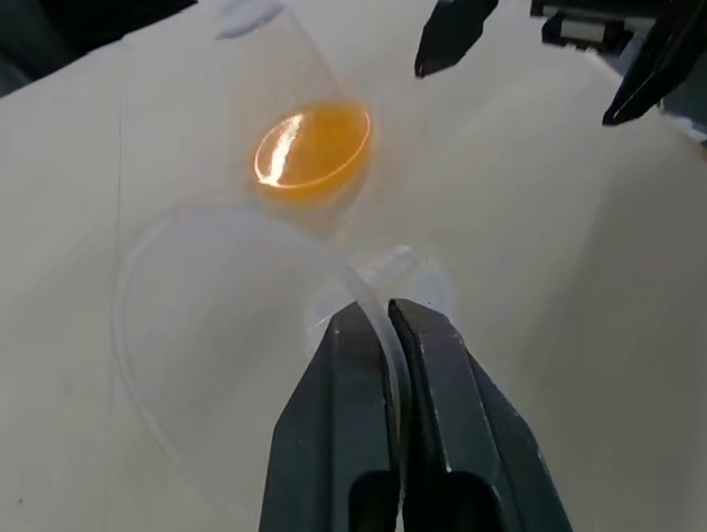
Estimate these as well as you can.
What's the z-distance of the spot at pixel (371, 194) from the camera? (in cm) Its depth is about 35.9 centimetres.
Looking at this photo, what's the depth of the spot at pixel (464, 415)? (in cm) The camera is 6.4 centimetres from the spot at pixel (464, 415).
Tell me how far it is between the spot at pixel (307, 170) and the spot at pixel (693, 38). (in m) roughly 0.253 metres
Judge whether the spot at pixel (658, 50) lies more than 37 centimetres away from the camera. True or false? false
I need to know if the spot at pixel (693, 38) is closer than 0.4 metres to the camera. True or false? true
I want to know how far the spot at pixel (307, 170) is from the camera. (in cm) Estimated at 39.2 centimetres.
